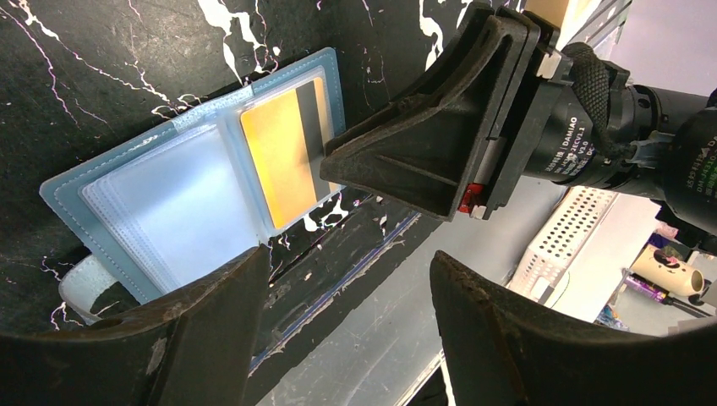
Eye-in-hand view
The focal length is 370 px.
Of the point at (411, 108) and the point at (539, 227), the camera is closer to the point at (411, 108).
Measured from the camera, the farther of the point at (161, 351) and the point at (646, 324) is the point at (646, 324).
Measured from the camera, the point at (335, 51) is 0.219 meters away.
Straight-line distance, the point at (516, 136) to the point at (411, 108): 0.061 meters.
